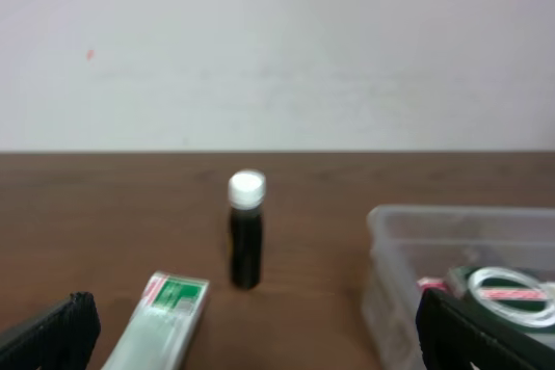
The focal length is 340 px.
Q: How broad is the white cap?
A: 3.1 cm
